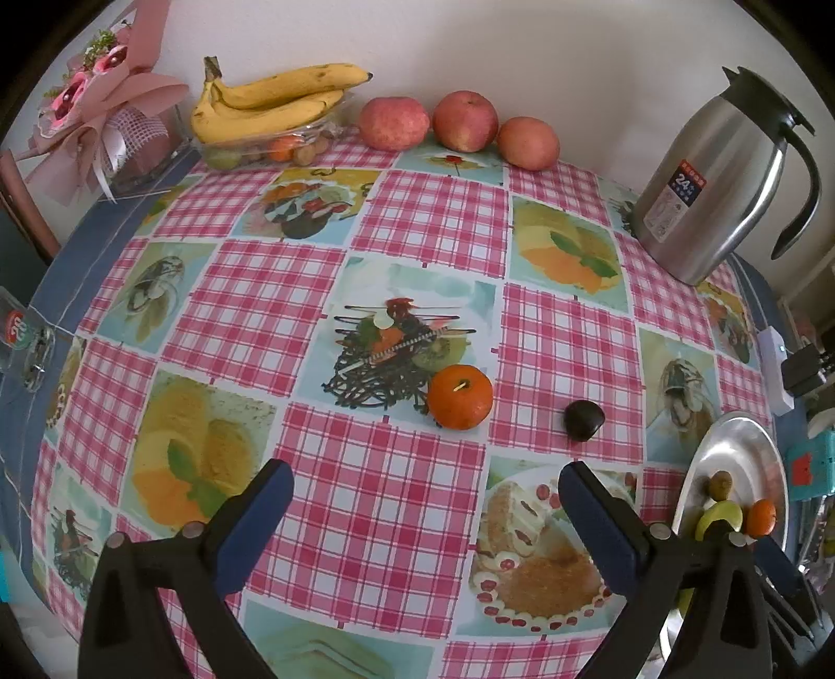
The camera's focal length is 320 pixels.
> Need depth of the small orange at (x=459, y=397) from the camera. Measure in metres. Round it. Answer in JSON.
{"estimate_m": 0.17}
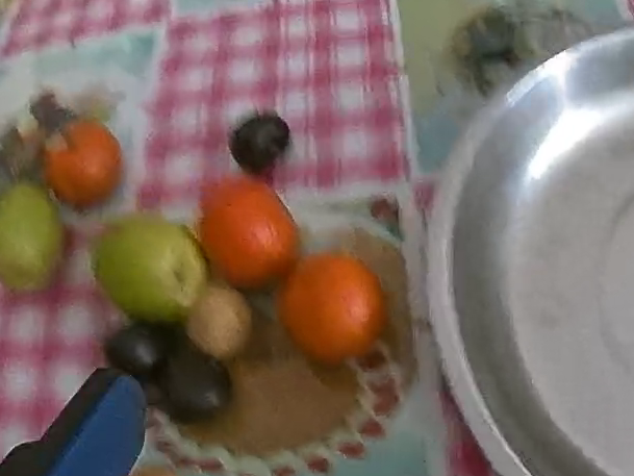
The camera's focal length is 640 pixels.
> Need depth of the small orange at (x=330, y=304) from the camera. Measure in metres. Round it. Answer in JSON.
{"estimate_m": 0.20}
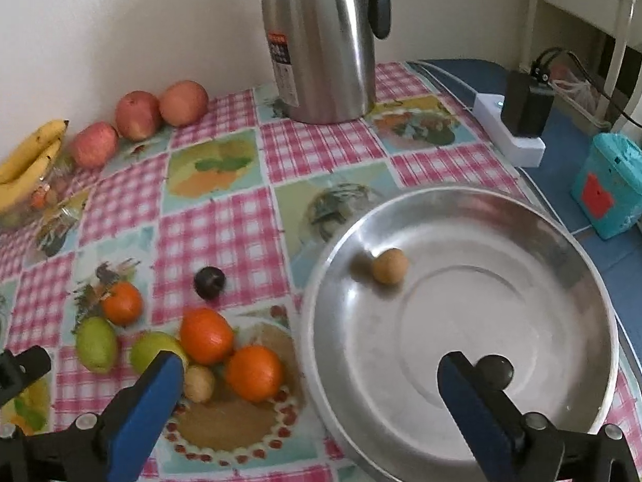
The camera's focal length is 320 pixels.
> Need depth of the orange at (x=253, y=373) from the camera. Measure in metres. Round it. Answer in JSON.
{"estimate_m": 0.18}
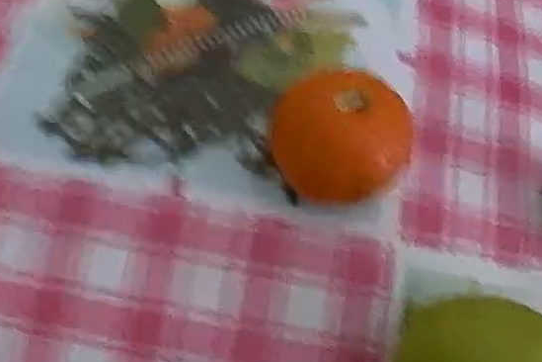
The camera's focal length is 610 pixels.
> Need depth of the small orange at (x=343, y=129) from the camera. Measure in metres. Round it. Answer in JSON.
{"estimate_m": 0.14}
